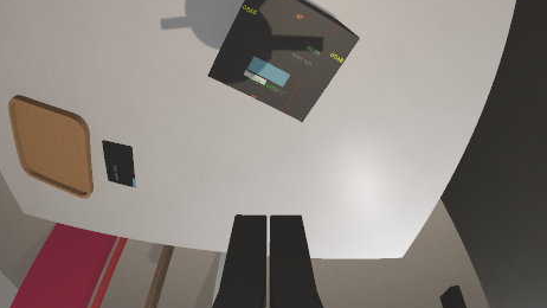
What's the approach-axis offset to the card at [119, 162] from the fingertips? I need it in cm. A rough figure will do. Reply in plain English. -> Along the tool axis, the card at [119, 162] sits beyond the tool tip by 27 centimeters.
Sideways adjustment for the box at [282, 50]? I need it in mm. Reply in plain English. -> Taken left-right from the claw, the box at [282, 50] is located 11 millimeters right.
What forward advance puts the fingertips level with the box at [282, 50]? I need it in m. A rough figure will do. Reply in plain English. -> Ignoring sideways offset, the box at [282, 50] is ahead of the fingertips along the gripper's axis by 0.17 meters.
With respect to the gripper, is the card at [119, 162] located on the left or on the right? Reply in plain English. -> The card at [119, 162] is positioned to the gripper's left.
